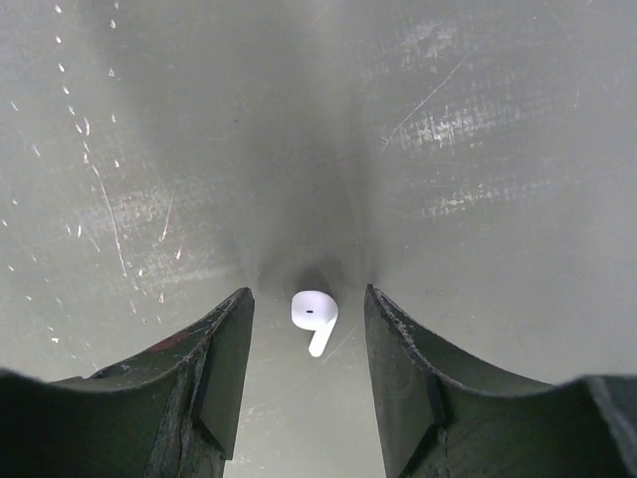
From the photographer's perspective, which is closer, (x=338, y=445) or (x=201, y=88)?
(x=201, y=88)

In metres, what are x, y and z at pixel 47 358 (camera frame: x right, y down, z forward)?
(-0.124, 0.053, 0.177)

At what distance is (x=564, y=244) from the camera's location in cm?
14.4

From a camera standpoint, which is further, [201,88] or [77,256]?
[77,256]

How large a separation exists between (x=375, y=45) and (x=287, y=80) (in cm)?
3.0

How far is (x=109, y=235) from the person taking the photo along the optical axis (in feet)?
0.499

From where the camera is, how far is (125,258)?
0.510ft

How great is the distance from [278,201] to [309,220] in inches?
0.53

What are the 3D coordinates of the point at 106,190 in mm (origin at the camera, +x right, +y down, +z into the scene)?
(-79, -19, 145)

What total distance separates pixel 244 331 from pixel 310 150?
6.5cm

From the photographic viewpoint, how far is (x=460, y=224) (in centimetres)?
14.3

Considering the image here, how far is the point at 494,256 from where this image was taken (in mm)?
148

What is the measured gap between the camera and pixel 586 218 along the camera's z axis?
0.140 metres

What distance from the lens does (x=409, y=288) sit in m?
0.154

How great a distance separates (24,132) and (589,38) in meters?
0.192

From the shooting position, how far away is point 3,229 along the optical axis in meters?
0.153

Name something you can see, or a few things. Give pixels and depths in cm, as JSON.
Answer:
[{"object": "glossy white comma-shaped earbud", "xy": [313, 317], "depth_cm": 14.8}, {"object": "scuffed grey table", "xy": [448, 149], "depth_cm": 13.4}]

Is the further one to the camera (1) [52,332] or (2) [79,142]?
(1) [52,332]
